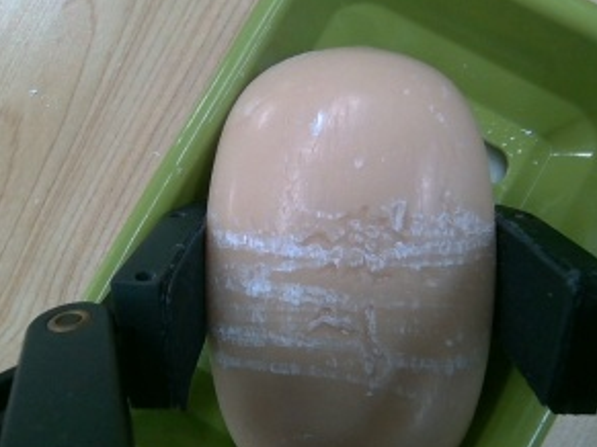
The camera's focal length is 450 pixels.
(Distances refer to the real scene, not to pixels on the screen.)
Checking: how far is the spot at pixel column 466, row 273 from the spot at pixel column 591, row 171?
6.0 cm
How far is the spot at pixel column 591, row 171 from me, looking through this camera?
10.7 cm
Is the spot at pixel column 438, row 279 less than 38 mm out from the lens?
no
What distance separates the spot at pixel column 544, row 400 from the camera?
6.8 cm
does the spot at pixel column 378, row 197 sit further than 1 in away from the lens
yes
